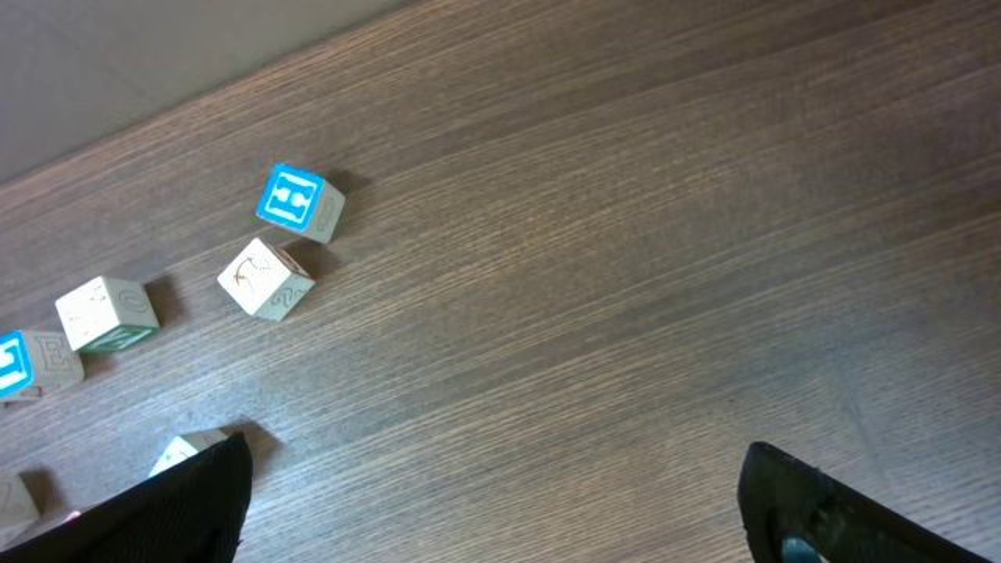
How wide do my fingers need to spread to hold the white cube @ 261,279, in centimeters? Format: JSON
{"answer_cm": 3.9}

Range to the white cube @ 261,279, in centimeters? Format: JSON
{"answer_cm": 26.0}

